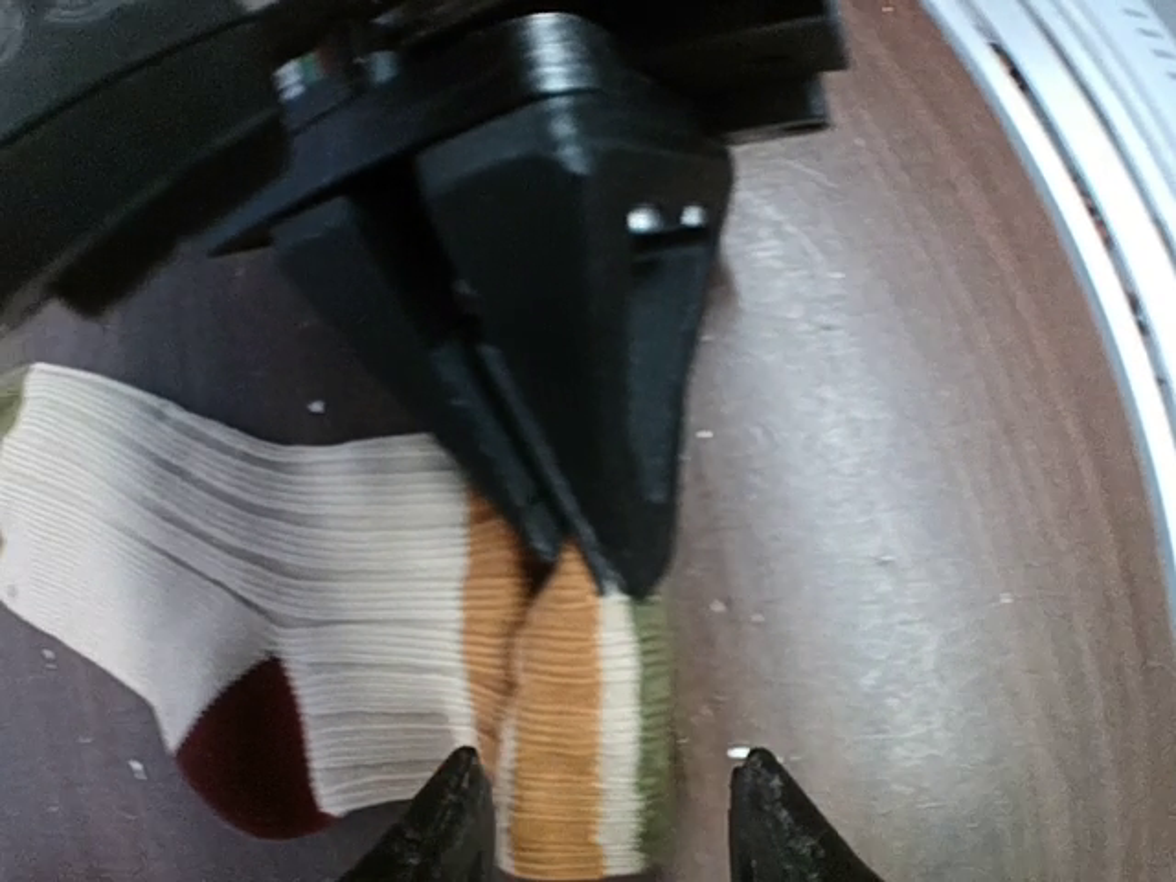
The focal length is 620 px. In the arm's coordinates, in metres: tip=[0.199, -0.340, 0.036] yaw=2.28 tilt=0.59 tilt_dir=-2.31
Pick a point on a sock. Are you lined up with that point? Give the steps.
Sock: at (320, 616)
Going straight down, the gripper lands at: (610, 779)
Offset right in the image ≈ -0.067 m
Offset up in the image ≈ 0.022 m
Image right, in the arm's axes = (cos(yaw), sin(yaw)) = (cos(2.28), sin(2.28)) = (-0.651, 0.759)
Image up, in the arm's axes = (-sin(yaw), cos(yaw)) = (-0.759, -0.651)
Move = offset right × image right + offset up × image up = -0.067 × (-0.651, 0.759) + 0.022 × (-0.759, -0.651) = (0.027, -0.065) m
Goal = tip + move = (0.199, -0.340) + (0.027, -0.065) = (0.226, -0.405) m
Distance to move = √(0.027² + (-0.065)²) = 0.070 m
Lined up (within 0.02 m)? 0.070 ≥ 0.02, so no
